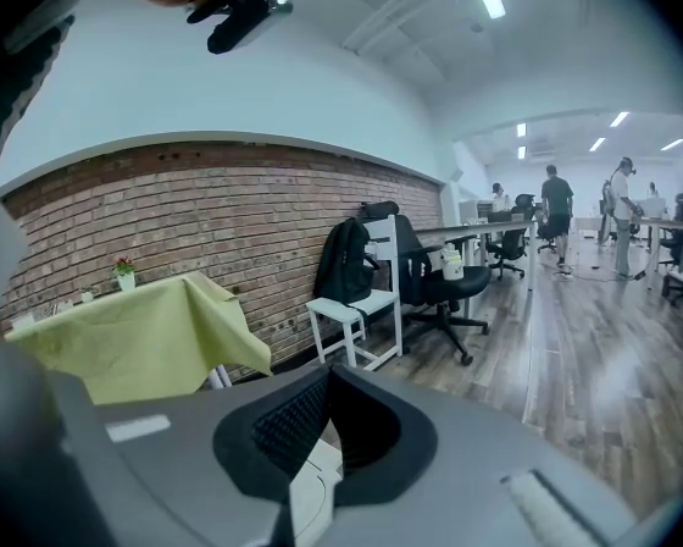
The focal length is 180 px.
Input: Which is closer: point x=494, y=294, point x=396, y=315?
Output: point x=396, y=315
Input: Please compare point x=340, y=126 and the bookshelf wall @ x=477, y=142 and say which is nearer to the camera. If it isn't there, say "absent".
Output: absent
Input: Out of point x=225, y=152 and point x=453, y=138, which one is the farther away?
Output: point x=453, y=138
Input: The black swivel chair @ x=461, y=288 farther than point x=170, y=303 by in m? Number only. If it isn't there, say "absent".
Output: 0.532
Input: Estimate depth: the desk @ x=437, y=231. (Unit: m) Number only. If it isn't there, say "absent".
Output: 1.459
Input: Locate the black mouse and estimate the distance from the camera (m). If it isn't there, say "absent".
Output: absent
Input: Where in the image do you see a white chair, and how far from the camera (in m)? If it isn't there, say "absent".
Output: x=359, y=315, 0.820m
Input: Which of the two, point x=401, y=244 or the backpack @ x=345, y=264, is further from the camera? If it isn't there, say "absent".
Output: point x=401, y=244
